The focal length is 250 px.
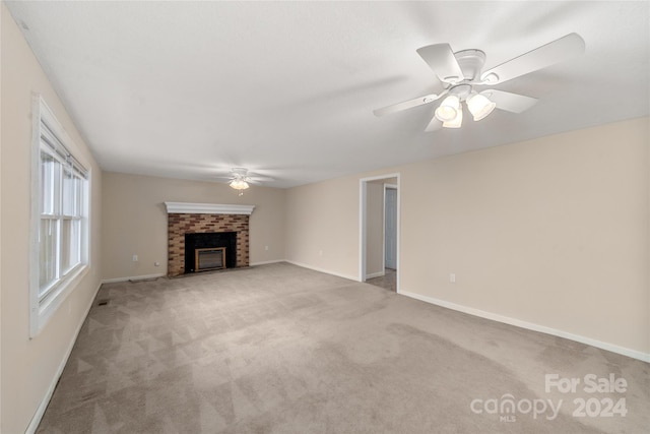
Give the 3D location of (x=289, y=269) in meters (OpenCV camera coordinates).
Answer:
(-0.86, 1.30, 6.21)

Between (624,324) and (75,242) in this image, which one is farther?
(75,242)

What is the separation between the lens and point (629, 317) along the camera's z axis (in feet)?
7.75

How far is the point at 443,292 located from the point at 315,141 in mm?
2829

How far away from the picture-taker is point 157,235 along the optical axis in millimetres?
5496

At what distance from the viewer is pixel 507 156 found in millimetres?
3135

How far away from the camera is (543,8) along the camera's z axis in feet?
3.69

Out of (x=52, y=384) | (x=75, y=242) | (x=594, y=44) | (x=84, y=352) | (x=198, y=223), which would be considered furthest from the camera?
(x=198, y=223)

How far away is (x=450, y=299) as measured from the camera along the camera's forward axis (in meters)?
3.65

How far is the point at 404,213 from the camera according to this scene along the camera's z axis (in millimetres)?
4285

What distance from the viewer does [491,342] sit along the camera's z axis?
262 cm

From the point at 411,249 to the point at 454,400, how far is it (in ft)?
8.38

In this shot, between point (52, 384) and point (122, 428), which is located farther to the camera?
point (52, 384)

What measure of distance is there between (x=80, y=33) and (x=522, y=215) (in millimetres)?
4088

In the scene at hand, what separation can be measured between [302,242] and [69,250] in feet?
14.9

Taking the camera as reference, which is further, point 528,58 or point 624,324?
point 624,324

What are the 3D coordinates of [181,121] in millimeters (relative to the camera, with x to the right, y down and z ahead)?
(-1391, -924, 2449)

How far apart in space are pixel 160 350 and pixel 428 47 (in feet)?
10.2

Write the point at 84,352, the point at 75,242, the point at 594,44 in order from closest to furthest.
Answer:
the point at 594,44 → the point at 84,352 → the point at 75,242

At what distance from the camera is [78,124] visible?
255 centimetres

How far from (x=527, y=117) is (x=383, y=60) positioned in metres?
1.73

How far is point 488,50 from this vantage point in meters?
1.40

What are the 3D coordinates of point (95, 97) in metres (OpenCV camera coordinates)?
(-1.79, -0.94, 1.98)
